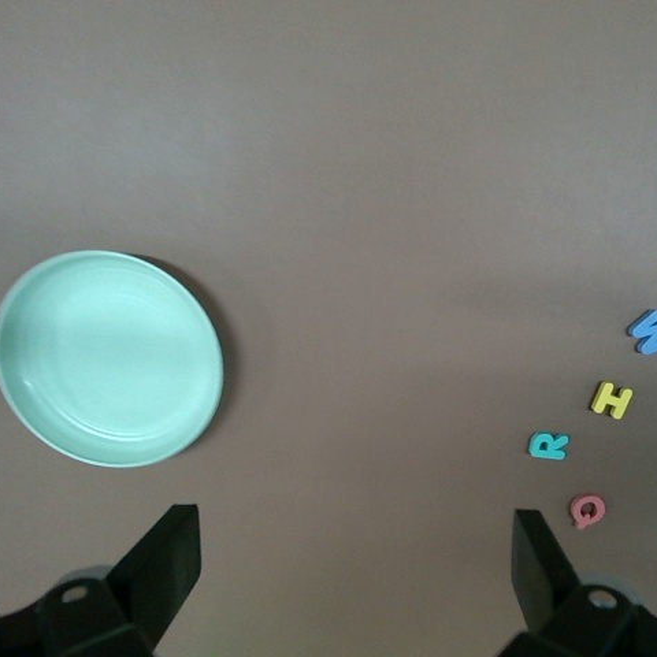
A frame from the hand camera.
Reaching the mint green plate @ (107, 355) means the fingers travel 9.9 in to the left, 0.6 in up and 12.8 in forward.
